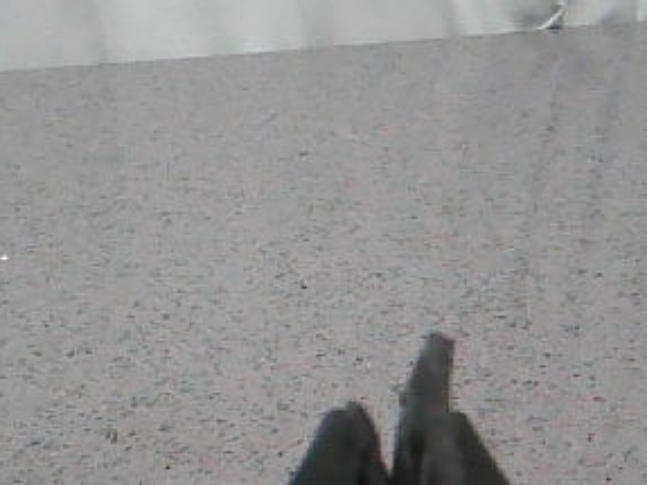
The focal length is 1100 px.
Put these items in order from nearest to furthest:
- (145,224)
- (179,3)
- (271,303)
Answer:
(271,303) < (145,224) < (179,3)

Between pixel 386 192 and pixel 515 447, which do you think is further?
pixel 386 192

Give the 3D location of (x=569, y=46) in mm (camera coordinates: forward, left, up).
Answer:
(808, -182, 145)

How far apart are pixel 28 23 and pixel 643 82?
427 mm

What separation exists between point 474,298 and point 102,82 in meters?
0.375

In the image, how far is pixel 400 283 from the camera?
20.48 inches

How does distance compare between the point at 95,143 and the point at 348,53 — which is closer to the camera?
the point at 95,143

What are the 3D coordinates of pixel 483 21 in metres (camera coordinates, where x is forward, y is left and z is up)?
(0.840, -0.123, 0.169)

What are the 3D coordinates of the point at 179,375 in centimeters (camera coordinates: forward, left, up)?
(46.5, 5.9, -5.5)

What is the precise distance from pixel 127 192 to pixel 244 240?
9.0 cm

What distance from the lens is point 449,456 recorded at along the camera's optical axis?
0.098m

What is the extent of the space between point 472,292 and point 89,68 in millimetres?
404

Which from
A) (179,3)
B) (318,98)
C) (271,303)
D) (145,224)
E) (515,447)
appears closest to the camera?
(515,447)

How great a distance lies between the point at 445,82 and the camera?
75.3 centimetres

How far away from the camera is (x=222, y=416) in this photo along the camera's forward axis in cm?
43.9

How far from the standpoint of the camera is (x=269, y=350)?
0.478m

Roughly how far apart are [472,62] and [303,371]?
390 mm

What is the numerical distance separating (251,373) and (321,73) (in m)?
0.359

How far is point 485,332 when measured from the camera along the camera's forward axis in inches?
18.90

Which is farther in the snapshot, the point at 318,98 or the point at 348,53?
the point at 348,53

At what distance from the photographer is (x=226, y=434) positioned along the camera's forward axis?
0.429 metres

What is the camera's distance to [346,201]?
599mm

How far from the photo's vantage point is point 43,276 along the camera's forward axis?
0.544 m
